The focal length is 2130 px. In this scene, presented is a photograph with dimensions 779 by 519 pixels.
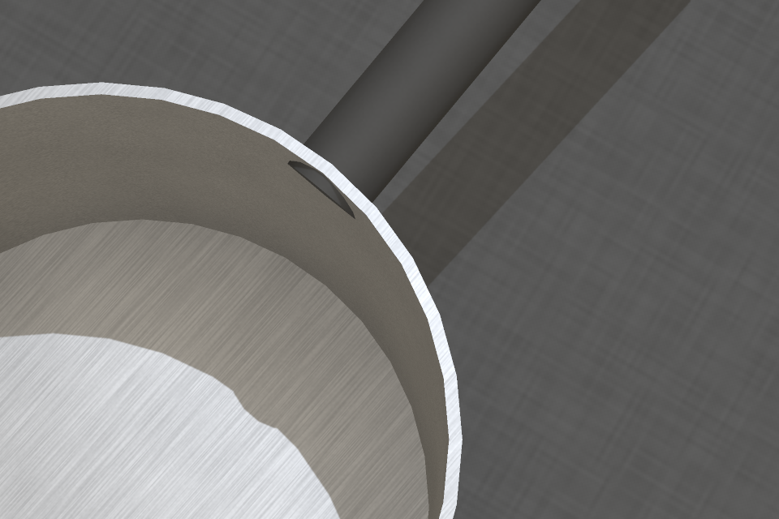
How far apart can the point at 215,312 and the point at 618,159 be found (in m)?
0.121

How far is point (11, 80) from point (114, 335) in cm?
8.2

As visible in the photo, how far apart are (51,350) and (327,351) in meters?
0.075

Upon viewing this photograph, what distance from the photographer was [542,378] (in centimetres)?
58.1

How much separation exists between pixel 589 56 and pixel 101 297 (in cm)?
15.4

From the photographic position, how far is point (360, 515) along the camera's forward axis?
56.6 centimetres

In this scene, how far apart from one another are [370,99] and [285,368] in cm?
10.6

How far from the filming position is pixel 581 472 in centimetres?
57.4

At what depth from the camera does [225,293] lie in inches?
22.95

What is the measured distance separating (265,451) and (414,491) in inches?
1.62

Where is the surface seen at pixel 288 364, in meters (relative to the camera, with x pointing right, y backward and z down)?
(-0.027, -0.577, 0.028)

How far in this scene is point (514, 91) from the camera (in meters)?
0.604

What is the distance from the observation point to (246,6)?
61.1 centimetres

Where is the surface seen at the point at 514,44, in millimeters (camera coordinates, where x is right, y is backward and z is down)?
(36, -608, -61)

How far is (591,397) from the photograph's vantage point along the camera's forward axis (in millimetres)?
579

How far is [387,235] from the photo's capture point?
0.493m

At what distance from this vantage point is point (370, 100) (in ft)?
1.637

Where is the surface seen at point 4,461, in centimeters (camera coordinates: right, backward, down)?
(-10.3, -57.0, 5.4)
